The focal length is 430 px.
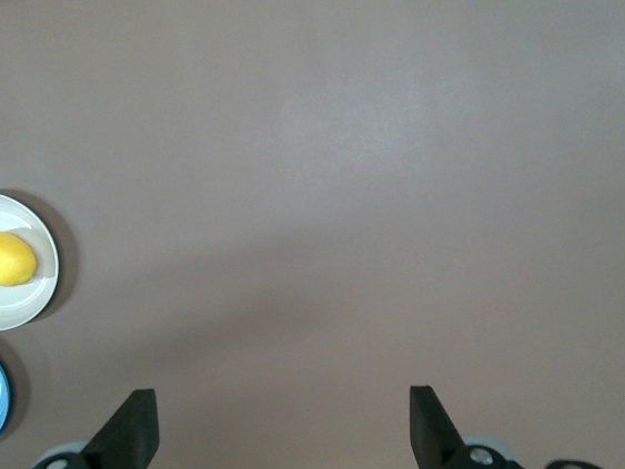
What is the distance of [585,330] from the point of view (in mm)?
626

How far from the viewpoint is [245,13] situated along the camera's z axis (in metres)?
0.581

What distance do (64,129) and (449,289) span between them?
1.930 ft

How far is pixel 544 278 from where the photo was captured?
0.618 meters

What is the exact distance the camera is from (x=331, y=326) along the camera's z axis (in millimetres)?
622

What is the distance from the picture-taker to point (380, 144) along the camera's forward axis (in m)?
0.601

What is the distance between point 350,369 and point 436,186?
29.2cm

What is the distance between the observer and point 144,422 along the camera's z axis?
137 millimetres

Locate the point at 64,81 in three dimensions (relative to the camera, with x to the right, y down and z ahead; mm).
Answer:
(-341, -211, 588)

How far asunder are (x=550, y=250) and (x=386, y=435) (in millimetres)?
362

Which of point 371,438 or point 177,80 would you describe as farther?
point 371,438

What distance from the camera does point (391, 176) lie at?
23.83 inches

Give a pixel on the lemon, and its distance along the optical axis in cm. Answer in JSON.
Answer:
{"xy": [3, 257], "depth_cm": 55.0}

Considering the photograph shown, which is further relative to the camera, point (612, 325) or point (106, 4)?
point (612, 325)

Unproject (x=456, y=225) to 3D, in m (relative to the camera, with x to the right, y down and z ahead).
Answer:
(0.206, -0.013, 0.612)

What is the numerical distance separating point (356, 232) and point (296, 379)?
233 millimetres

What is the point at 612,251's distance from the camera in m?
0.615
